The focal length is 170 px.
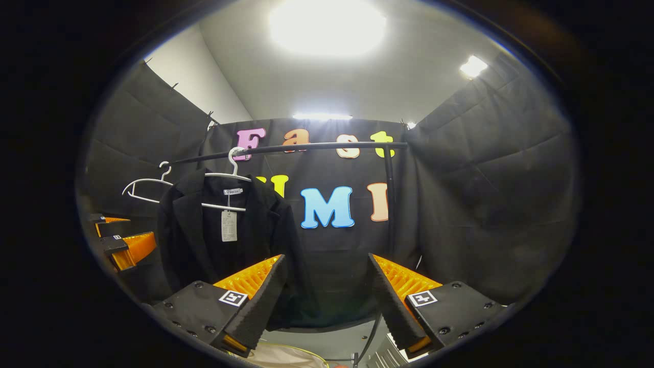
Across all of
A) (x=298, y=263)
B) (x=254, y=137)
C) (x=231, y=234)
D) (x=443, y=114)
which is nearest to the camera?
(x=231, y=234)

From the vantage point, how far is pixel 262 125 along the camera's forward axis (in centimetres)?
120.5

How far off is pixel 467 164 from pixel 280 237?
3.075 feet

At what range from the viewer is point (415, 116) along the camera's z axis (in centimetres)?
234.0

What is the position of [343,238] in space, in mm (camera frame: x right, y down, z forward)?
(93, 360, 982)

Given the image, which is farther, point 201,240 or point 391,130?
point 391,130

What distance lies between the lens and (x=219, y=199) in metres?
0.37

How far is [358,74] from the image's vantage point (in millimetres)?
1639

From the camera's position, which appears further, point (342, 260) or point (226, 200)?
point (342, 260)

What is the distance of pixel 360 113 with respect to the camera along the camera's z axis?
248.2 centimetres

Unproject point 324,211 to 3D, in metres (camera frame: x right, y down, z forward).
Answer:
(-0.029, 0.173, 1.028)

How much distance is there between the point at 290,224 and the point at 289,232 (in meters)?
0.03

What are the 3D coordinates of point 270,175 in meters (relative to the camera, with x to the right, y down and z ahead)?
(-0.401, -0.095, 1.078)

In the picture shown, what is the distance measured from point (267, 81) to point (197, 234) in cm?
239.3

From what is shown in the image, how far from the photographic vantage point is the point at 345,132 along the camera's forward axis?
1.23 metres

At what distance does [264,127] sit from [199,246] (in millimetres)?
1202

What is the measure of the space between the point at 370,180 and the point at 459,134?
683mm

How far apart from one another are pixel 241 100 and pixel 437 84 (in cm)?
307.1

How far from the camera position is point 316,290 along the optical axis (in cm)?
86.2

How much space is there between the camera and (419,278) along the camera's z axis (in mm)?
87

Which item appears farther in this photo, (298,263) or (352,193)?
(352,193)

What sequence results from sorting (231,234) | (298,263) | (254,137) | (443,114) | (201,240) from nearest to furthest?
(201,240) < (231,234) < (298,263) < (443,114) < (254,137)

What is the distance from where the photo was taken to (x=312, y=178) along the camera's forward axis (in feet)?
3.57
